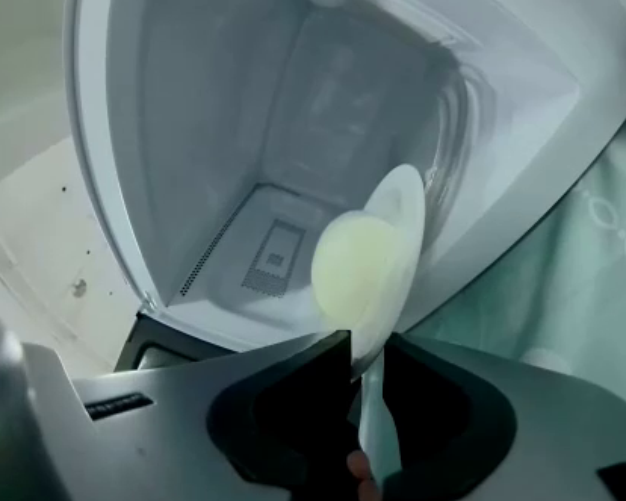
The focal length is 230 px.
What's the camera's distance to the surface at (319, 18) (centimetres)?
20.2 centimetres or so.
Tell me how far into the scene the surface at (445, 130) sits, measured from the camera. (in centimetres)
The depth is 11.8 centimetres.
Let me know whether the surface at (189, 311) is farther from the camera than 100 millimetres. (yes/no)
Yes
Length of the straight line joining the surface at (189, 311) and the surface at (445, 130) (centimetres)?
It's about 28.3 centimetres.
